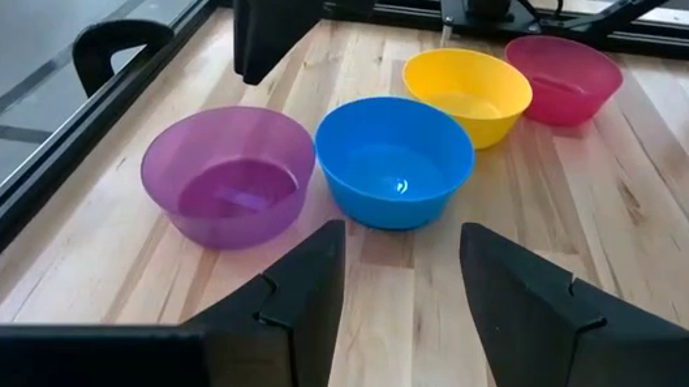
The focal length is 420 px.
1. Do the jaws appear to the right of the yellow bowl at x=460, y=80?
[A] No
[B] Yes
A
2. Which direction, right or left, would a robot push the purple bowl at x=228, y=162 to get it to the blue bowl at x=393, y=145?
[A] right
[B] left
A
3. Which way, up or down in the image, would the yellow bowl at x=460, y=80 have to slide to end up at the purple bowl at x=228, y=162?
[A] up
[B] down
B
